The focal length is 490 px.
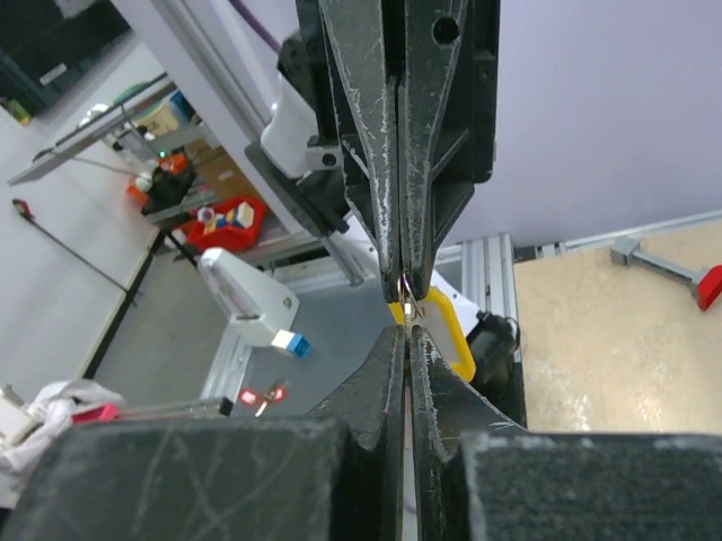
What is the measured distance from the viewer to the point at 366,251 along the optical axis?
594mm

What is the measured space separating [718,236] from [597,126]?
244 mm

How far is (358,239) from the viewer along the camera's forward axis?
1.839 feet

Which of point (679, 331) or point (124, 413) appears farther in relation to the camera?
point (124, 413)

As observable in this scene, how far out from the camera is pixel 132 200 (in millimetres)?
3149

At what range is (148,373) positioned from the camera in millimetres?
2431

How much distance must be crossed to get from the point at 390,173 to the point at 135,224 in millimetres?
3297

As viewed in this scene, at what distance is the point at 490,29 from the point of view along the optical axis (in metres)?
0.178

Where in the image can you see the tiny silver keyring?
(410, 304)

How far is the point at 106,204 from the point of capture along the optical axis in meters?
2.977

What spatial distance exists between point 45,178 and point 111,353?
95.6cm

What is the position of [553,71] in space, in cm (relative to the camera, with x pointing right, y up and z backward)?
(26.3, 27.3, -64.7)

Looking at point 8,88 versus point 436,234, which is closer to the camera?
point 436,234

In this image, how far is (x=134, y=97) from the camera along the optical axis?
1.062 meters

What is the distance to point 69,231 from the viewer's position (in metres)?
2.724

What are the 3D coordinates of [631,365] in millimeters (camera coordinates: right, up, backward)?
(357, -126, -610)

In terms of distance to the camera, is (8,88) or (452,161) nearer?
(452,161)

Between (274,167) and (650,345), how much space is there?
0.527 m
